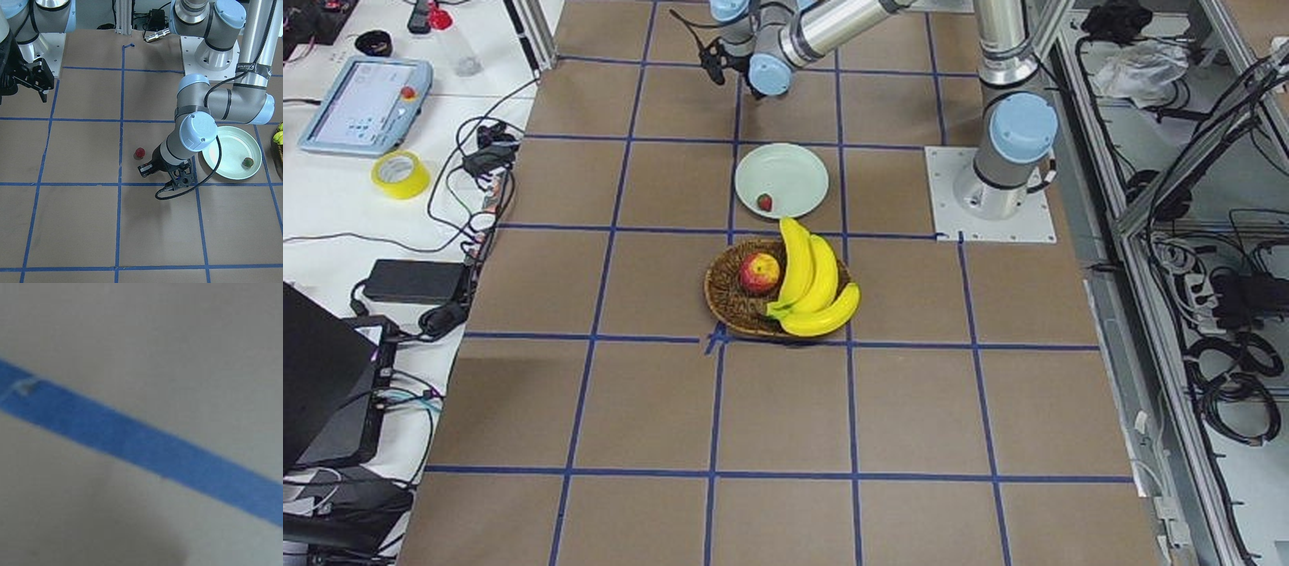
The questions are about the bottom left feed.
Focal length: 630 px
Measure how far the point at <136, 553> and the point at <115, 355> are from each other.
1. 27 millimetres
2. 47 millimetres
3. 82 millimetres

2

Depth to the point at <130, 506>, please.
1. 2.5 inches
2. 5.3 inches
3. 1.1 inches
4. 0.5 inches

2

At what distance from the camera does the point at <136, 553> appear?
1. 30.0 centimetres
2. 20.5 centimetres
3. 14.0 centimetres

3

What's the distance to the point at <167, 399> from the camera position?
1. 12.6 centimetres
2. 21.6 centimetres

1

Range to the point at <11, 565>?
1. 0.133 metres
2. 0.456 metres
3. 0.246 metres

1

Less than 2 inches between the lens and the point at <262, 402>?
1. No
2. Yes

1

